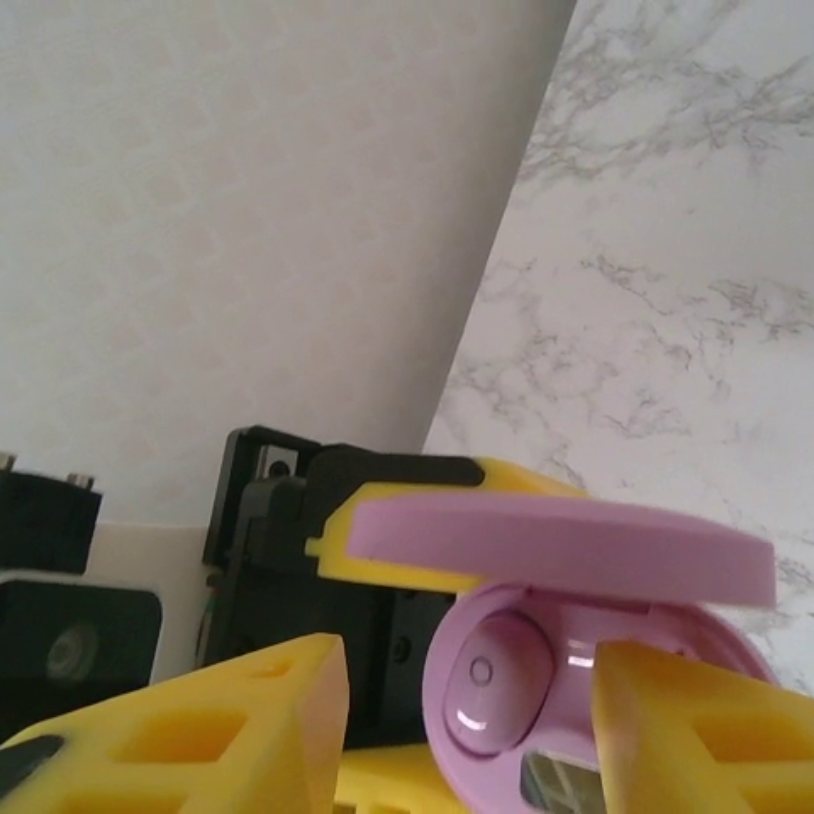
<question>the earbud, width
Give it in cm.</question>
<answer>1.6 cm</answer>
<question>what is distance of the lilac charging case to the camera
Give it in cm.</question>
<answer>7.1 cm</answer>
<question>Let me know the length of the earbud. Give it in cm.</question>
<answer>2.3 cm</answer>
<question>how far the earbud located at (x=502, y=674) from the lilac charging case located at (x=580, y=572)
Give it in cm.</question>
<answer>4.4 cm</answer>
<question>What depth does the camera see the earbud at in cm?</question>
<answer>10.7 cm</answer>
